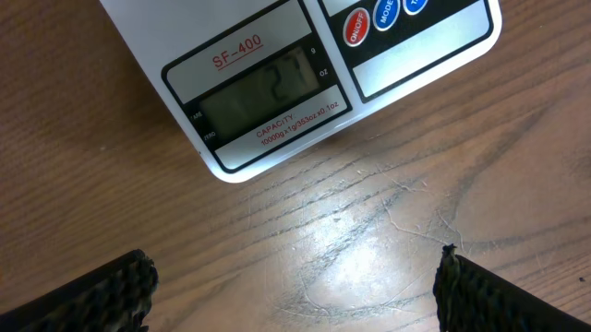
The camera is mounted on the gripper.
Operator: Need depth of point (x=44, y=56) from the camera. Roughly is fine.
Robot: 145mm from the camera.
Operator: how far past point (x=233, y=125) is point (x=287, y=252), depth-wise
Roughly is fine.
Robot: Point (x=287, y=252) is farther by 36mm.
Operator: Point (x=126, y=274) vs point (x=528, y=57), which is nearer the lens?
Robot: The nearer one is point (x=126, y=274).
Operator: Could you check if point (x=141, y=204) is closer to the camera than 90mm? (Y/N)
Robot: N.
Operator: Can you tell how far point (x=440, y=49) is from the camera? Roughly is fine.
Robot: 136mm from the camera.
